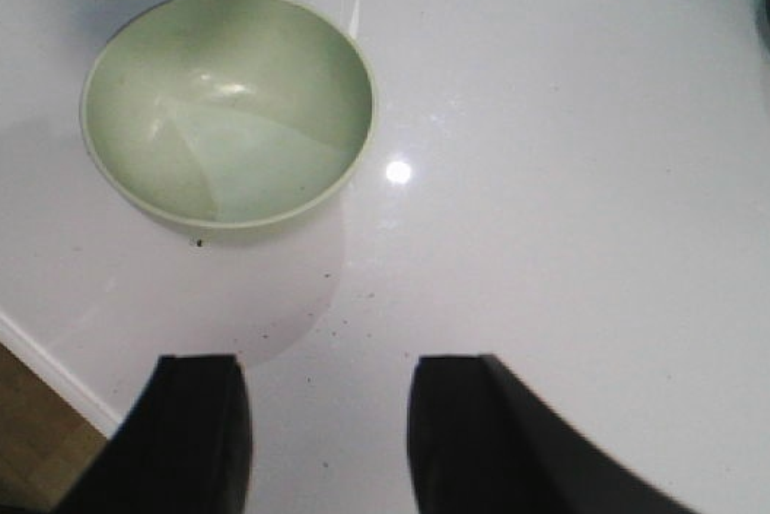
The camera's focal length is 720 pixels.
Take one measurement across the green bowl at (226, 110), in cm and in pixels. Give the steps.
Physical span ≈ 12.8 cm
Opposite edges: (82, 108), (372, 108)
Span in the image = 372 − 82 = 290 px
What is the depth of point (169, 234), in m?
0.357
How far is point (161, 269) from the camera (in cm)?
34.8
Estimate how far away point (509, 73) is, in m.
0.417
